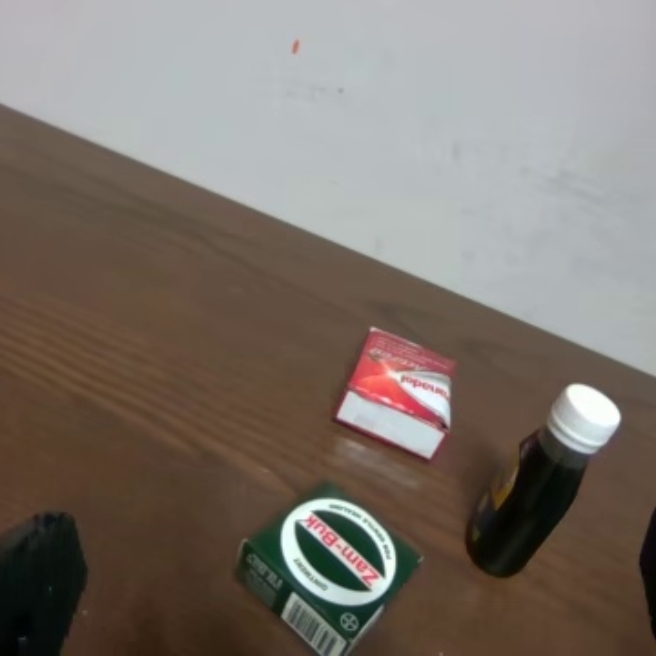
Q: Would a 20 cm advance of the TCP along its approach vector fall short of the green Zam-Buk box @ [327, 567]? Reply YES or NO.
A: NO.
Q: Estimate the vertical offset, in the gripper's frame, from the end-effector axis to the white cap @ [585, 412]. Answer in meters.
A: Down: 0.085 m.
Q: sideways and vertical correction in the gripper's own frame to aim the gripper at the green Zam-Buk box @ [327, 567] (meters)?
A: Left: 0.009 m; down: 0.133 m.
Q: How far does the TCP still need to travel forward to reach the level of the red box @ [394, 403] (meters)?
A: 0.238 m.
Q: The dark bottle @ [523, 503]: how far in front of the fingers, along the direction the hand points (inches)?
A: 6.3 in.
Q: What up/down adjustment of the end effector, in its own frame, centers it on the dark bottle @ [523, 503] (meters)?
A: Down: 0.138 m.
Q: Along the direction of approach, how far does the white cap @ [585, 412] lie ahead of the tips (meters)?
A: 0.161 m.
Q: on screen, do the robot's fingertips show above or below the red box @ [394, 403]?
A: Below.
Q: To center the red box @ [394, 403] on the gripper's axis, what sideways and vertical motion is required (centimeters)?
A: Right: 2.7 cm; down: 13.0 cm.
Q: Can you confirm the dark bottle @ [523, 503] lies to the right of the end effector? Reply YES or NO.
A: YES.
